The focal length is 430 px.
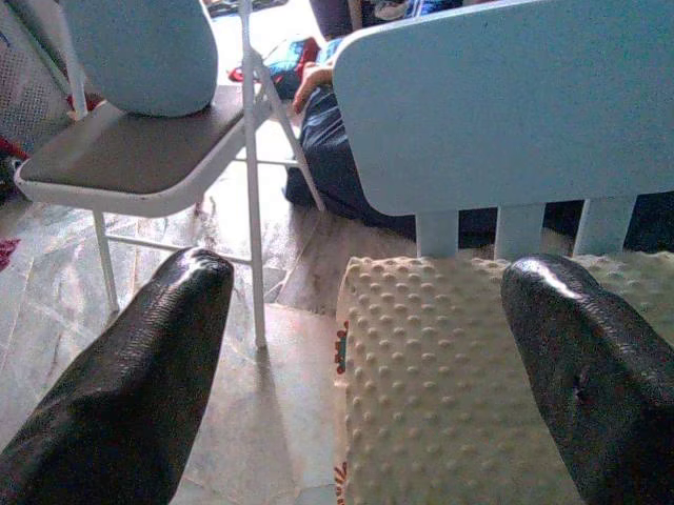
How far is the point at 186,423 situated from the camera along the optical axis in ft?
0.246

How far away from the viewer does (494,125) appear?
0.379 metres

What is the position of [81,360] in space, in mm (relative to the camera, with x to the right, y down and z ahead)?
(-38, 16, 63)

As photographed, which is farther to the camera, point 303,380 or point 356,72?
point 303,380

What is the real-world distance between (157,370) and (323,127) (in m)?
0.934

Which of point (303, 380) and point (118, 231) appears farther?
point (118, 231)

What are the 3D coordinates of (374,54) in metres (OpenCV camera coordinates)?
(0.026, -0.163, 0.348)

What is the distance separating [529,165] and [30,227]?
4.498ft

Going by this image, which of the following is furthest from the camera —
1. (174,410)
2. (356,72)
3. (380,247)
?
(380,247)

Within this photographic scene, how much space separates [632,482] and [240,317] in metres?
0.909

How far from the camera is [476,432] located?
335mm

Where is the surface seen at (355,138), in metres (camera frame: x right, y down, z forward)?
(0.012, -0.106, 0.394)

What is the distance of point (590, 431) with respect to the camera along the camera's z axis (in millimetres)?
68

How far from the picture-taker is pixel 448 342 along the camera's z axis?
380 mm

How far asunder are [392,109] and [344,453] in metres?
0.302

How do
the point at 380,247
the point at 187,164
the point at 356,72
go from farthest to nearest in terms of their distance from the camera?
the point at 380,247, the point at 187,164, the point at 356,72

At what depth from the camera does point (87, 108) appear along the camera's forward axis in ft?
3.016

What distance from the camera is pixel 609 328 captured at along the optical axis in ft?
0.221

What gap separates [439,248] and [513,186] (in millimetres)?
98

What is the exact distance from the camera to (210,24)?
700mm

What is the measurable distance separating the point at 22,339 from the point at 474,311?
1048 millimetres

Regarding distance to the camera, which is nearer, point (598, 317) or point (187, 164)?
point (598, 317)

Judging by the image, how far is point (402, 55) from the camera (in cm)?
34.8
